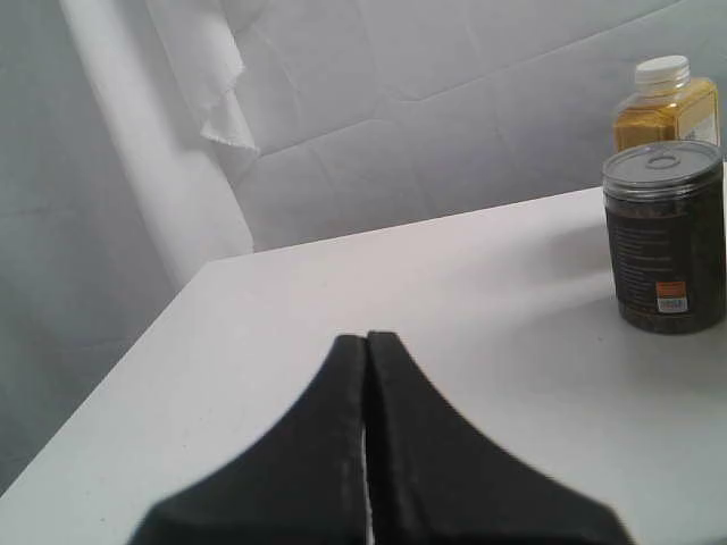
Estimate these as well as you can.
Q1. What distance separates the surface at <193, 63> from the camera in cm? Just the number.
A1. 73.4

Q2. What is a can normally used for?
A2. A can is normally used for storing and preserving food or other goods.

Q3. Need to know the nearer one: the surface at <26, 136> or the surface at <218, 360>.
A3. surface at <218, 360>

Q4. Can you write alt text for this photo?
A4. A dark gripper reaches over a white table with a can and a plastic bottle at its right side.

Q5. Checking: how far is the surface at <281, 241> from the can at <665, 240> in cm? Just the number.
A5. 63.7

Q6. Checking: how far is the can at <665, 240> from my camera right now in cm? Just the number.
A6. 36.2

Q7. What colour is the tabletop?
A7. The tabletop is white.

